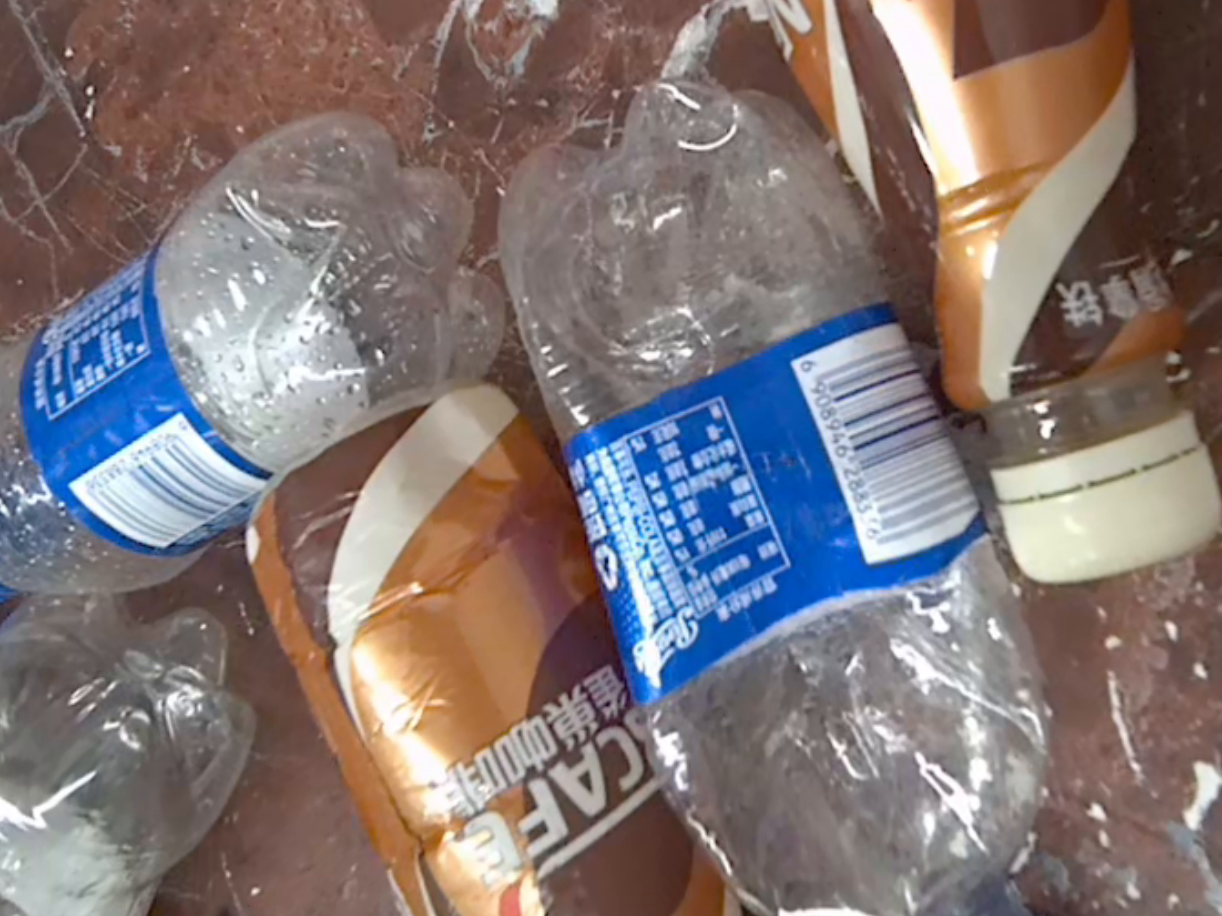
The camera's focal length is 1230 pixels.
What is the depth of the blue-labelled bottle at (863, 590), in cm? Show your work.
Actual size ≈ 6.0 cm
Endpoints: (628, 669), (995, 547)
Size in pixels = √((995 - 628)² + (669 - 547)²) = 387 px
Distance from the camera = focal length · actual size / size in pixels = 1230 · 6.0 / 387 = 19.1 cm
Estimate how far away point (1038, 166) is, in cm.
18.1
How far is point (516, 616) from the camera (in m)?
0.201
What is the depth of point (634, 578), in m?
0.193
